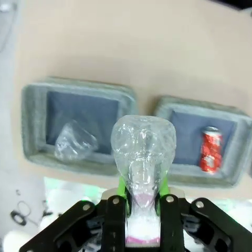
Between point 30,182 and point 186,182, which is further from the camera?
point 30,182

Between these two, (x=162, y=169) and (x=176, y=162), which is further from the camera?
(x=176, y=162)

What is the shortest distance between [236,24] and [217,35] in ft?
0.247

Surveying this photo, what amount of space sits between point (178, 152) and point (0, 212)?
2460 millimetres

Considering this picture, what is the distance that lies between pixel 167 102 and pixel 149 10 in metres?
0.240

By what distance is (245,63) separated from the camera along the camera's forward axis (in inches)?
17.33

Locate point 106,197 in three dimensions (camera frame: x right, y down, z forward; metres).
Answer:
(-0.013, 0.047, 0.119)

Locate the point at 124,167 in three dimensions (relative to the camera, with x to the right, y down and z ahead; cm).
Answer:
(-0.1, 2.6, 11.5)

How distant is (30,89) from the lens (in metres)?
0.445

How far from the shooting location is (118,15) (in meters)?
0.429

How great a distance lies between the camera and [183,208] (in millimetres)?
105

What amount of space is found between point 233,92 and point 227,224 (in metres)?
0.483

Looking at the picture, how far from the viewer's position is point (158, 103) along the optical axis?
481mm

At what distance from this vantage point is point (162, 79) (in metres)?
0.474

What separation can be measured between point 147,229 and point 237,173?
18.86 inches

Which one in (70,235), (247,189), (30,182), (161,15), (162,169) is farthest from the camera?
(30,182)

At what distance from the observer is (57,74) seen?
0.485 meters

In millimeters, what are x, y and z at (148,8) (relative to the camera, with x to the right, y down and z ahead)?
(54, -299, 417)

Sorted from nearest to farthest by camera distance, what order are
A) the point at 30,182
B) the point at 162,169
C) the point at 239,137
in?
the point at 162,169 → the point at 239,137 → the point at 30,182

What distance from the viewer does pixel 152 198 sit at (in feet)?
0.379

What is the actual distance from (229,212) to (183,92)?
0.655 metres

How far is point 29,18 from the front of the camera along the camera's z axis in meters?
0.437
